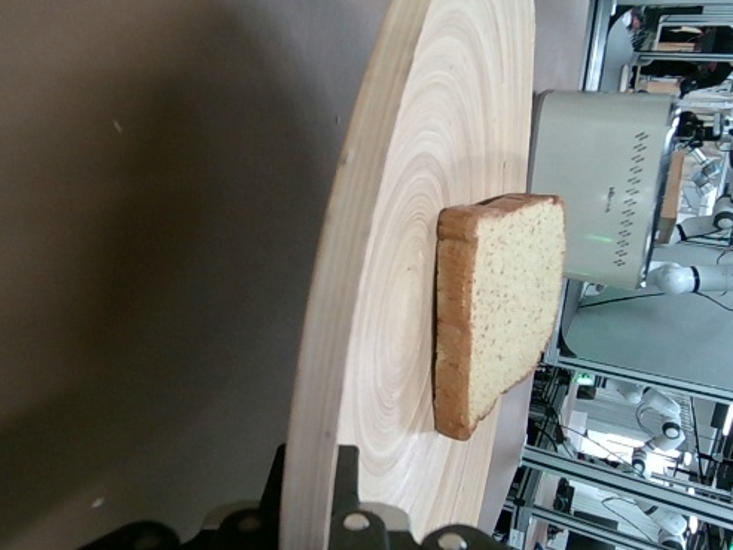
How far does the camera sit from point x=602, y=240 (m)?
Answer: Depth: 0.744 m.
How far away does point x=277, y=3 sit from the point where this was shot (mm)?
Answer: 238 mm from the camera.
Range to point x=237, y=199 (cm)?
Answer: Somewhere near 23.7 cm.
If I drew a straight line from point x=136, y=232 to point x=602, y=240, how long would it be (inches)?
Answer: roughly 26.5 in
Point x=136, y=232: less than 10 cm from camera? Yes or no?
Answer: No
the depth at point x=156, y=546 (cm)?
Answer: Its depth is about 10.9 cm.
